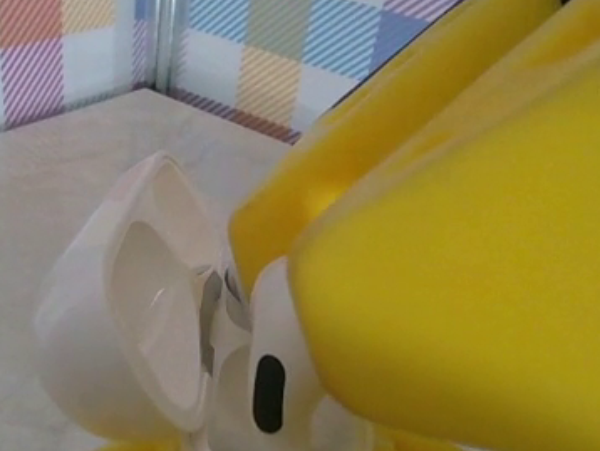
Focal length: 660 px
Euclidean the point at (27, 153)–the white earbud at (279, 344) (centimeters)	65.0
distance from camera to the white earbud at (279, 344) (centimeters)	6.8
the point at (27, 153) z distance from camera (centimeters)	65.1
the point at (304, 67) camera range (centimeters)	82.4
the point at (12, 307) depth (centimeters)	45.3
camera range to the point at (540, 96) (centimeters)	3.9
